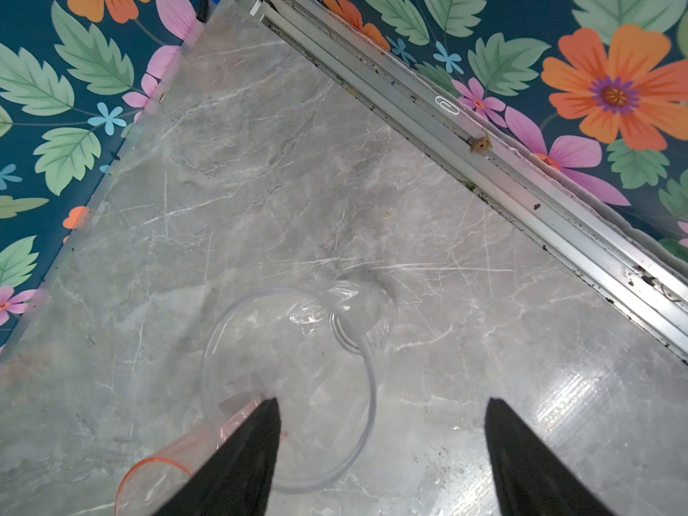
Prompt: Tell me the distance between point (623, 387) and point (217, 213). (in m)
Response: 0.38 m

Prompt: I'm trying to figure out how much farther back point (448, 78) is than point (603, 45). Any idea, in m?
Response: 0.13 m

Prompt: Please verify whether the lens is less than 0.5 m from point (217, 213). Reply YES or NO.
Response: YES

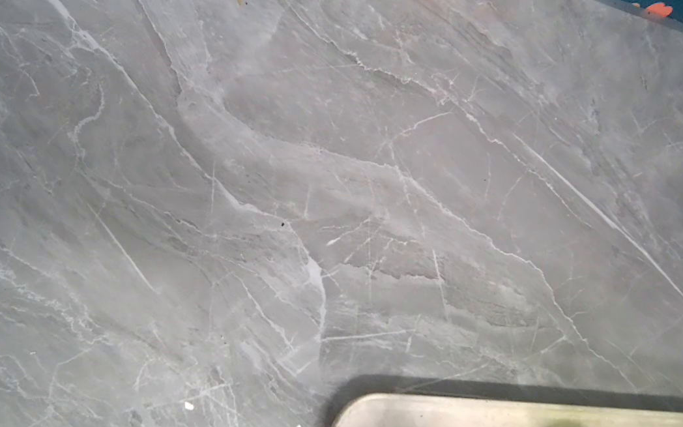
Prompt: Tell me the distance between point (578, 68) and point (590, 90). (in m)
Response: 0.02 m

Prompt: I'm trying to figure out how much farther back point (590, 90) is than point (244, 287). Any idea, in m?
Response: 0.21 m

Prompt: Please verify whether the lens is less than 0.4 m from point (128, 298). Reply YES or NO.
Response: YES

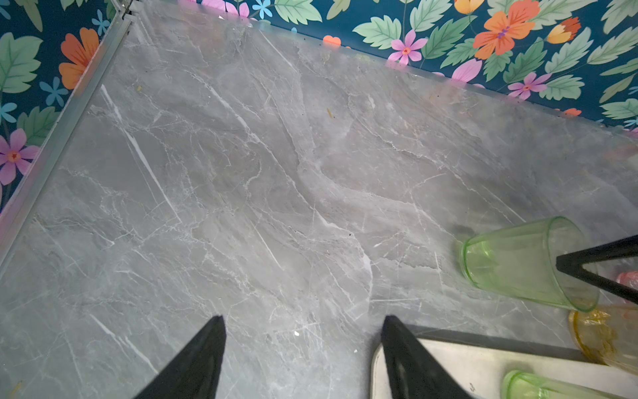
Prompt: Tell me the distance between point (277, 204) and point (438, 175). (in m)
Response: 0.25 m

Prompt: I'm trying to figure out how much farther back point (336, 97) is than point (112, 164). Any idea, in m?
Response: 0.08 m

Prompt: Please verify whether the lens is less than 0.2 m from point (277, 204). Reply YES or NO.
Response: NO

